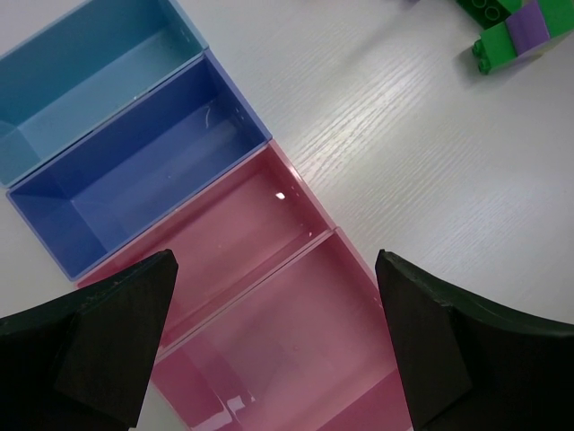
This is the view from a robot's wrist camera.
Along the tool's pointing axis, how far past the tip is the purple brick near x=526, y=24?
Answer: 8.1 inches.
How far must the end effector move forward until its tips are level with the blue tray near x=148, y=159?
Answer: 5.9 inches.
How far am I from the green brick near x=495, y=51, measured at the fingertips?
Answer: 10.8 inches.
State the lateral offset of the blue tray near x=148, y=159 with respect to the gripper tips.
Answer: Left 4.5 inches.
